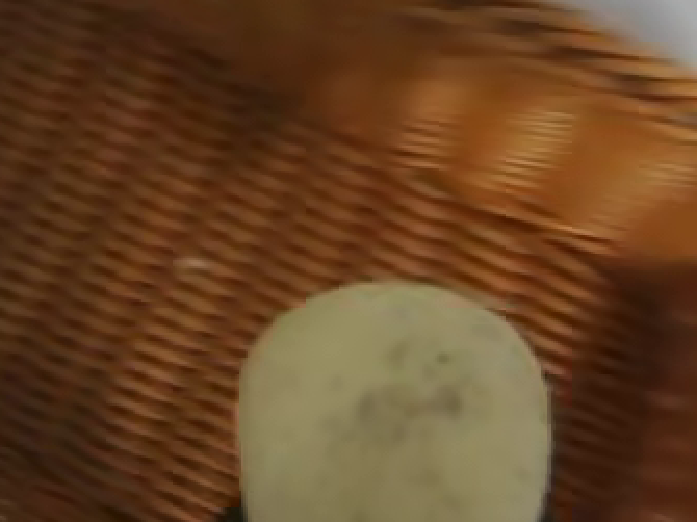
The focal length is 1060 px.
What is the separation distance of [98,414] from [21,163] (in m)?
0.07

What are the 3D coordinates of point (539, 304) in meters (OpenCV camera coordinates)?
(0.052, 0.012, 0.290)

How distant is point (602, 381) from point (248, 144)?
11.7 centimetres

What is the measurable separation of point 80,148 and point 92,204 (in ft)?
0.05

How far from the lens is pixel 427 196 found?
0.29 meters

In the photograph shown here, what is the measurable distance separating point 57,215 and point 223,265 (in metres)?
0.05

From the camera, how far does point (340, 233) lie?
29.5cm

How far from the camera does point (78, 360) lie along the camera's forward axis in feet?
0.97

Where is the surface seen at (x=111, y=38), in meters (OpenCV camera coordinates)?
(-0.067, -0.063, 0.306)

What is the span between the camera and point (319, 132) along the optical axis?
30.0 cm

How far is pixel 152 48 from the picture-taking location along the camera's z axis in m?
0.30

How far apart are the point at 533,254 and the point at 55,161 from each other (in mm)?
137

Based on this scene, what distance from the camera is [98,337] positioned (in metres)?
0.30

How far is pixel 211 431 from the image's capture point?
29.3cm

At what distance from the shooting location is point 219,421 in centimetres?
29.3

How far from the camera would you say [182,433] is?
29.2 cm

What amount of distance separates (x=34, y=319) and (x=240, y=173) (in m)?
0.07

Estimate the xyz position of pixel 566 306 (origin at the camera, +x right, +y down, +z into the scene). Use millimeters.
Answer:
(60, 13, 289)
